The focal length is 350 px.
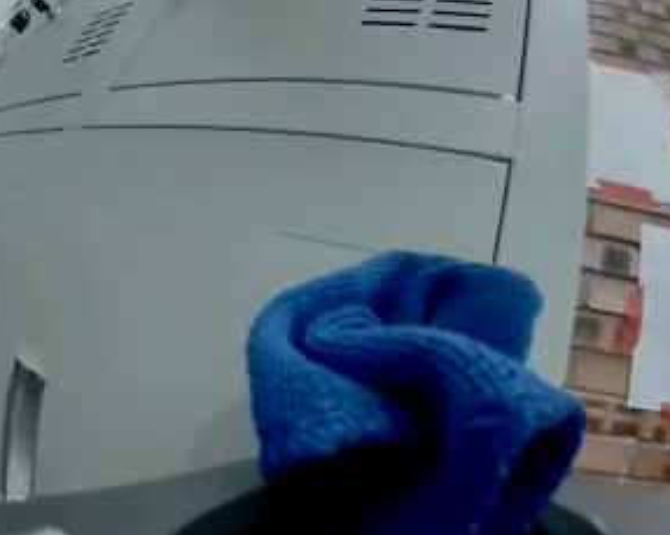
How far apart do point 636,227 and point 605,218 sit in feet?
0.186

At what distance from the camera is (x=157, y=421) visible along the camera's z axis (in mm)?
139

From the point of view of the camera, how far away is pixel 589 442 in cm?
40.6

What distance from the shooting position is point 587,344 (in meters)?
0.441

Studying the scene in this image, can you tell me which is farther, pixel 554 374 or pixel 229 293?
pixel 229 293

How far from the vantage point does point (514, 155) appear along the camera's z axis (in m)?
0.120

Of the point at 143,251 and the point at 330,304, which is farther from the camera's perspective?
the point at 143,251

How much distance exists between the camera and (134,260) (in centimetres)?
16.5

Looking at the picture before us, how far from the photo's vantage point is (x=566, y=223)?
0.355ft

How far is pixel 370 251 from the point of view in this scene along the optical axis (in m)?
0.128

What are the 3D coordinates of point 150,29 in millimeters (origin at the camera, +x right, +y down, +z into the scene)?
(-145, -175, 228)

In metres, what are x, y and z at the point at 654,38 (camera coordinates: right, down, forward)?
(0.699, -0.529, 0.507)

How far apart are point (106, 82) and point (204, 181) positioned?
152mm

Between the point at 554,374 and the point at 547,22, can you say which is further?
the point at 547,22

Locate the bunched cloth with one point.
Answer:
[400, 391]

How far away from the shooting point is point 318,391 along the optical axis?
0.063 metres

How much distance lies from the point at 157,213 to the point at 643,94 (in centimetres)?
82.7

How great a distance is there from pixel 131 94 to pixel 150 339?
0.525 feet
